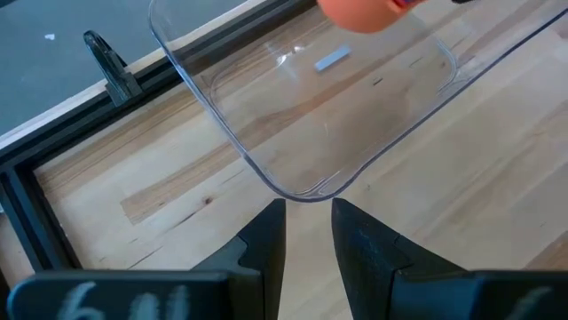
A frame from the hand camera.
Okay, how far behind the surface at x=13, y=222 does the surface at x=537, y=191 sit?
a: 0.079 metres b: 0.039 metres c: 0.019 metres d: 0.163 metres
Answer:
b
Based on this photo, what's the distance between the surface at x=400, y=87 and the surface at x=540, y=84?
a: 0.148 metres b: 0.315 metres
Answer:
a
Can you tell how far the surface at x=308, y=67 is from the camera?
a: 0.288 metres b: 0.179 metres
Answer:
a
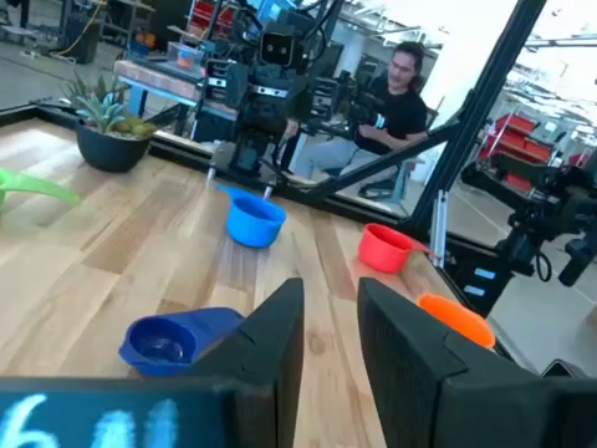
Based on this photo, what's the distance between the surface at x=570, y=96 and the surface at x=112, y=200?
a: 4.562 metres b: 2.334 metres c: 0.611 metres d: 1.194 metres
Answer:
a
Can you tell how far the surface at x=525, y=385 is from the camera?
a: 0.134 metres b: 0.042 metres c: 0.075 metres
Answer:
b
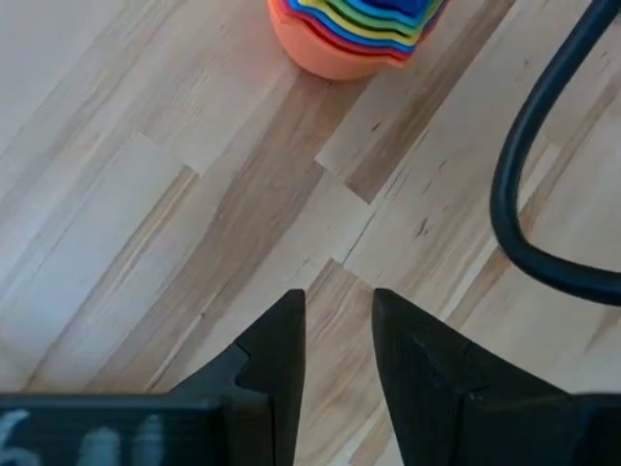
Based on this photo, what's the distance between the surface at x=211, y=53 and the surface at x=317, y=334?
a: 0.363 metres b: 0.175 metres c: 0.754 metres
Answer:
b
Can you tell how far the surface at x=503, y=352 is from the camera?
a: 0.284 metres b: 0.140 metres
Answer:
a
